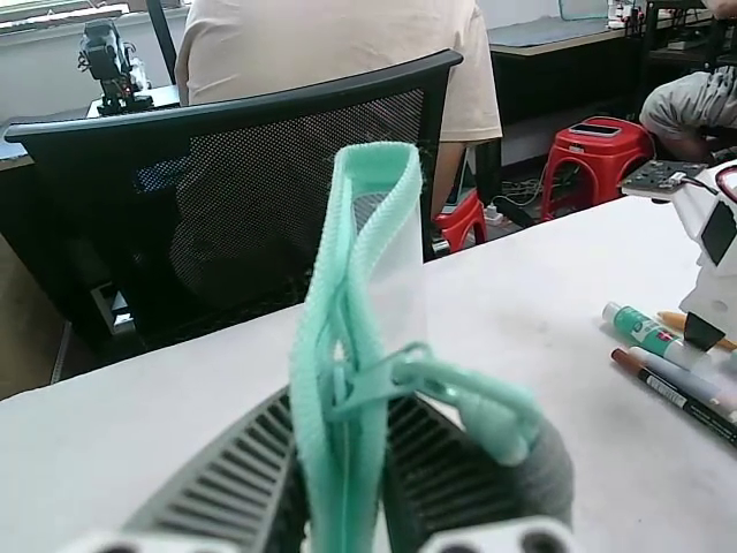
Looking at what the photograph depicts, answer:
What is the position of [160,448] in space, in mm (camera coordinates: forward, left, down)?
(421, 170, 138)

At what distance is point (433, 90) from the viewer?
752mm

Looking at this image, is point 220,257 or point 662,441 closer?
point 662,441

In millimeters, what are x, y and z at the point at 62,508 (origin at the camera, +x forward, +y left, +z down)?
(394, 234, 175)

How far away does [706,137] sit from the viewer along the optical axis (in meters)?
1.743

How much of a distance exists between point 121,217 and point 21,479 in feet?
1.267

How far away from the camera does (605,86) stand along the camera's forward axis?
228.1 centimetres

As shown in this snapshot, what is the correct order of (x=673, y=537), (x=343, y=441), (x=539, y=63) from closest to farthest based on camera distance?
1. (x=343, y=441)
2. (x=673, y=537)
3. (x=539, y=63)

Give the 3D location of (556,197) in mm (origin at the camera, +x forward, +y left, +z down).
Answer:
(2028, -718, -311)

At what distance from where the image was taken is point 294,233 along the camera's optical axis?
79.3 cm

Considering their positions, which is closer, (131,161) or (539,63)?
(131,161)

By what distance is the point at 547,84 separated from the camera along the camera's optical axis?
87.66 inches

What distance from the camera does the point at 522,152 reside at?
7.831 ft

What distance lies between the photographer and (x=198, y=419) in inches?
17.21

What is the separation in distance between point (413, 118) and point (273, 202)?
0.774ft

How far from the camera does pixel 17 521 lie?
38.7 centimetres

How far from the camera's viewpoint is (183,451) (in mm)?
414

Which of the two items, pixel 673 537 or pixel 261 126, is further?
pixel 261 126

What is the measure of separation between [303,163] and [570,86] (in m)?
1.918

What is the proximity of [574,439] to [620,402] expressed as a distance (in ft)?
0.164

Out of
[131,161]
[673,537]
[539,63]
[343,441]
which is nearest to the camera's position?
[343,441]

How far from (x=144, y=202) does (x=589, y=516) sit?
631mm

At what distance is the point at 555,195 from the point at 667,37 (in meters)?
0.728
